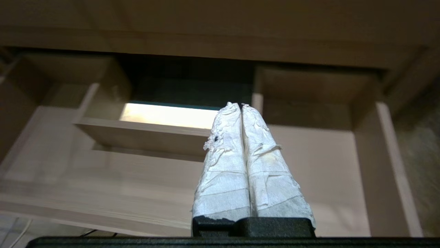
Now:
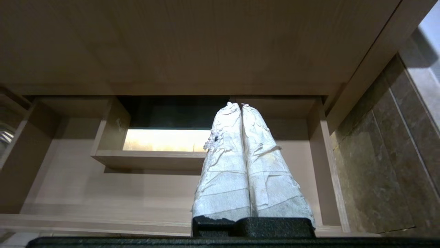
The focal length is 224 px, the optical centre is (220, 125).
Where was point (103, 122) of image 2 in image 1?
[96, 84]
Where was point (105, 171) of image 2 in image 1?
[93, 148]
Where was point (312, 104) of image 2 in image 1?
[364, 81]
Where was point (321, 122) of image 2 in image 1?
[378, 103]
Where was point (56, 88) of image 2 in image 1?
[39, 36]
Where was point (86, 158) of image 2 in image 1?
[72, 130]
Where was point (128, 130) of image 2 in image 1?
[128, 104]
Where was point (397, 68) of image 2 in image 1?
out of view
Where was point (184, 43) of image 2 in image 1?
out of view
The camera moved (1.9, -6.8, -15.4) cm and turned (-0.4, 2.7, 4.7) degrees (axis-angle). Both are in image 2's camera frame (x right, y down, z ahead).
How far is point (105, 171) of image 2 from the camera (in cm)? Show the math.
Match in image 1: (93, 148)
Lens distortion: small
Without the rotation = (93, 148) rotated by (0.4, -2.7, -4.7) degrees = (81, 158)
Disparity in x = 81 - 105 = -24 px
Pixels from centre = 81 - 220 = -139 px
Depth = (focal length * move right - pixels from centre * move ahead) / disparity = (224 * 1.9 - (-139) * (-15.4)) / (-24) = (425.6 - 2140.6) / (-24) = -1715 / (-24) = 71.5 cm
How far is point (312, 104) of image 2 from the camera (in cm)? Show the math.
Match in image 1: (364, 81)
Lens distortion: small
Without the rotation = (364, 81) rotated by (0.4, -2.7, -4.7) degrees = (346, 70)
Disparity in x = 346 - 312 = 34 px
Pixels from centre = 346 - 220 = 126 px
Depth = (focal length * move right - pixels from centre * move ahead) / disparity = (224 * 1.9 - 126 * (-15.4)) / 34 = (425.6 - (-1940.4)) / 34 = 2366 / 34 = 69.6 cm
